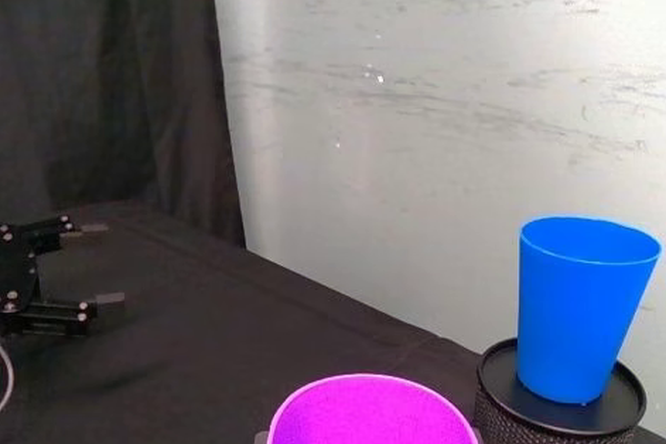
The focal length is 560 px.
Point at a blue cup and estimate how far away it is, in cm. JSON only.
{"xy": [587, 267], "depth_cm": 24.0}
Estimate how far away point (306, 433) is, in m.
0.157
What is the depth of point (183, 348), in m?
0.493
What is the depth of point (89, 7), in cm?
80.1
